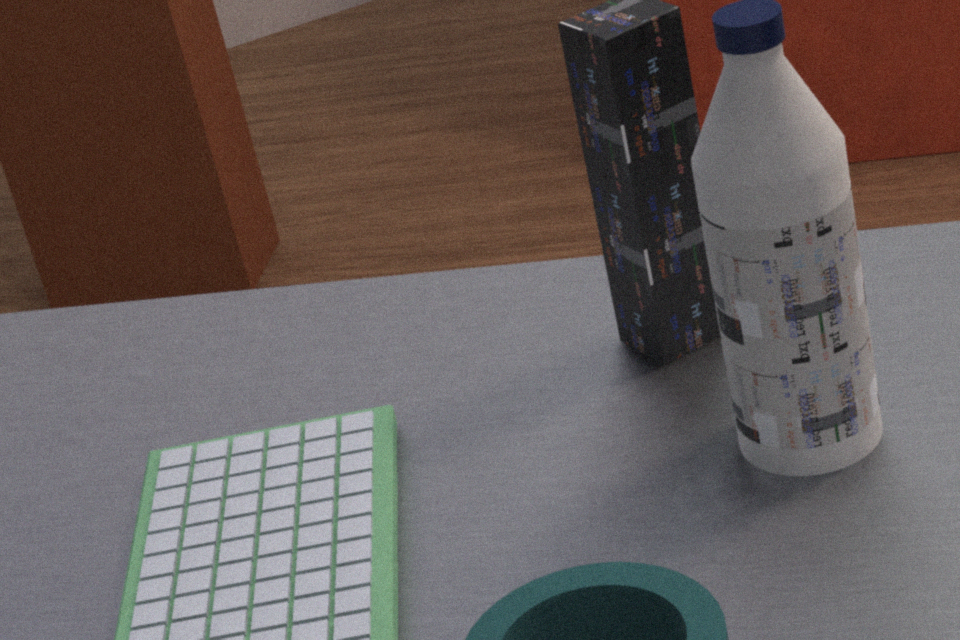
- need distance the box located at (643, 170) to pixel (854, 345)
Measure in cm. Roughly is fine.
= 15
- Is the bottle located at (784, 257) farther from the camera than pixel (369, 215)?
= no
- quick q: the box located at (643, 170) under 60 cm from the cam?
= no
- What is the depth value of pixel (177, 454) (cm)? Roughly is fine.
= 109
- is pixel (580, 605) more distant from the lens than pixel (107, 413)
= no
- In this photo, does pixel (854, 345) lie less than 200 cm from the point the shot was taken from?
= yes
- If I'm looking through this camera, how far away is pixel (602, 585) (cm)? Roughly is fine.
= 87
